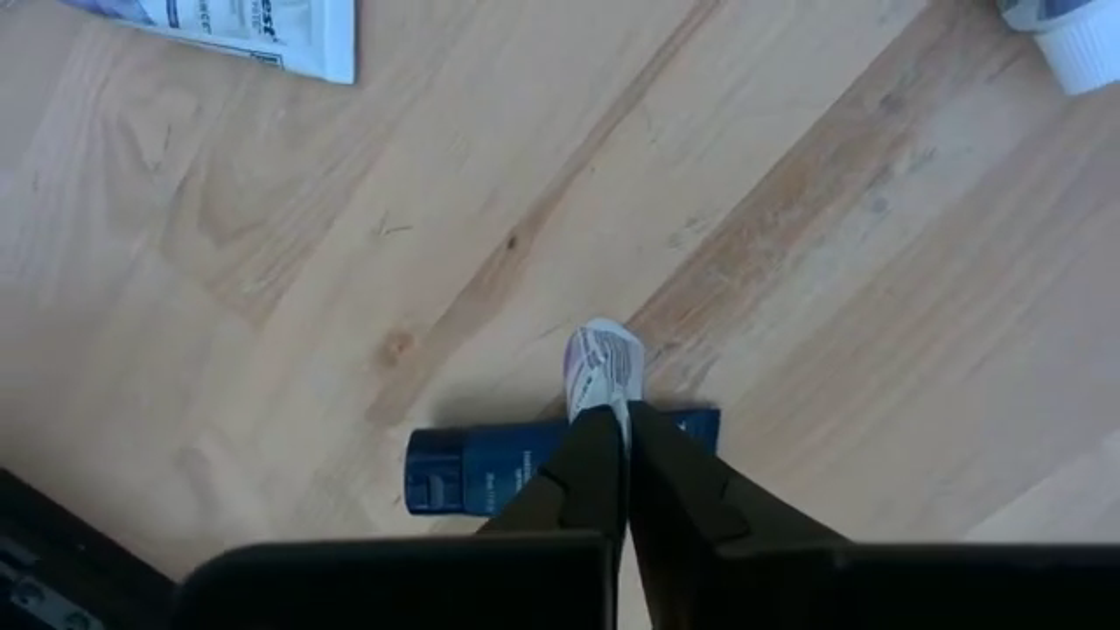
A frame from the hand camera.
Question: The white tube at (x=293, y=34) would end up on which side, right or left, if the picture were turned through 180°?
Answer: right

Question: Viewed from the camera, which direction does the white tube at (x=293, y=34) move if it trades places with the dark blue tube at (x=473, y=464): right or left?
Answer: right

